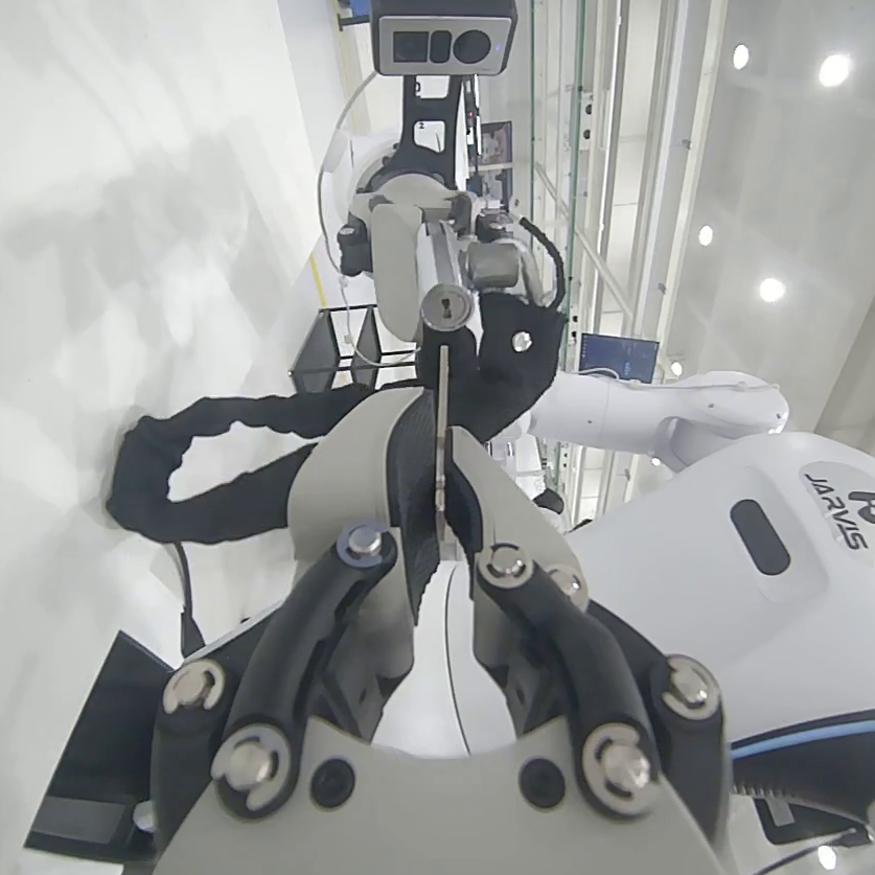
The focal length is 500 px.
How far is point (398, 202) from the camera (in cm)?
25.6
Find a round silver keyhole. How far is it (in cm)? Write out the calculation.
Pixel: (443, 305)
Endpoints: (422, 300), (470, 316)
Apparent size = sqrt((470 - 422)^2 + (316 - 300)^2) = 51 px
Actual size ≈ 1.7 cm
Distance from the camera = focal length * actual size / apparent size = 500 * 1.7 / 51 = 16.7 cm
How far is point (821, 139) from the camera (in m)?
3.818
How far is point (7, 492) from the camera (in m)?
0.188
